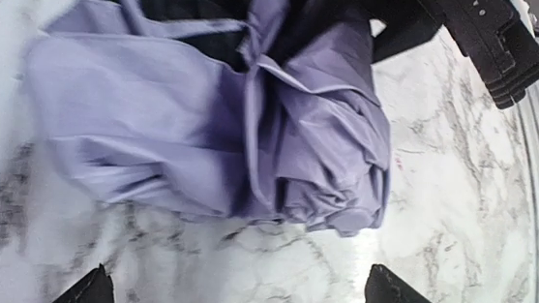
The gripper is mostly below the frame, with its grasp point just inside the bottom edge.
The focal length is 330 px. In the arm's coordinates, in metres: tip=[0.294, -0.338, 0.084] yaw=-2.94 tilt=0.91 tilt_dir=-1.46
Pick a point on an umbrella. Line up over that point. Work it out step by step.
Umbrella: at (165, 109)
Spot straight below the gripper: (224, 283)
Error right in the image ≈ -0.027 m
Error up in the image ≈ 0.067 m
Image right, in the arm's axes = (cos(yaw), sin(yaw)) = (cos(-2.94), sin(-2.94)) = (-0.980, -0.200)
Image up, in the arm's axes = (-sin(yaw), cos(yaw)) = (0.200, -0.980)
Move = error right × image right + error up × image up = -0.027 × (-0.980, -0.200) + 0.067 × (0.200, -0.980) = (0.040, -0.060) m
Target = tip + move = (0.294, -0.338) + (0.040, -0.060) = (0.334, -0.398) m
Length of the move = √(0.040² + (-0.060)²) = 0.072 m
Already lined up (within 0.02 m)? 0.072 ≥ 0.02, so no
